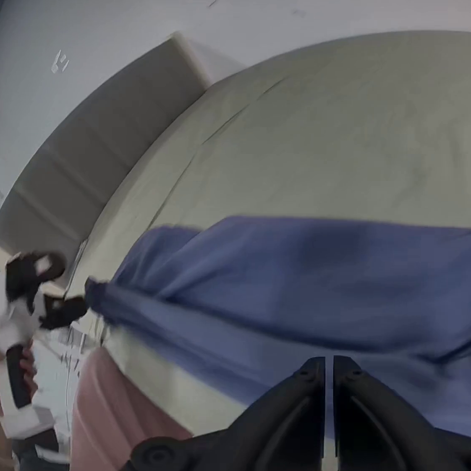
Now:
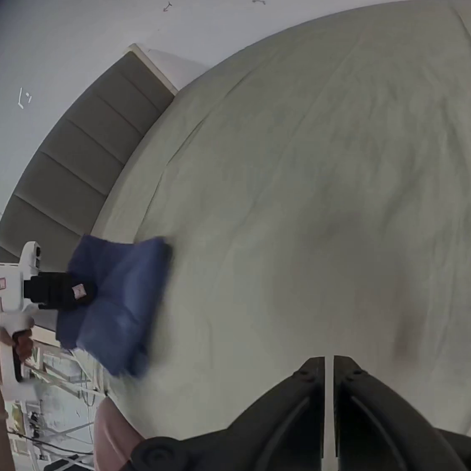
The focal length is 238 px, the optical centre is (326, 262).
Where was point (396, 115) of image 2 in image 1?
[410, 130]
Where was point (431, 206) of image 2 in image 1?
[429, 203]
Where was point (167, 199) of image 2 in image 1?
[196, 177]
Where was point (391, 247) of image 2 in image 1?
[392, 230]
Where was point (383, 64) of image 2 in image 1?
[405, 86]
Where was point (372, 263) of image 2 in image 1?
[376, 241]
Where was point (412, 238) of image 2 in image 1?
[411, 225]
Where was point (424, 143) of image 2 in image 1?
[430, 154]
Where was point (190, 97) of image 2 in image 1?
[225, 91]
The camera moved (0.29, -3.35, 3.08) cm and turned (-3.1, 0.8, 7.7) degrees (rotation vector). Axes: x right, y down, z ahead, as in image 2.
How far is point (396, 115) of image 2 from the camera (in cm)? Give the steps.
Match in image 1: (410, 130)
Lens distortion: too large to triangulate
Estimated depth ≈ 20.8 cm
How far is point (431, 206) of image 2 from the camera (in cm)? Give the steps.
Match in image 1: (429, 203)
Lens distortion: too large to triangulate
Estimated depth ≈ 16.1 cm
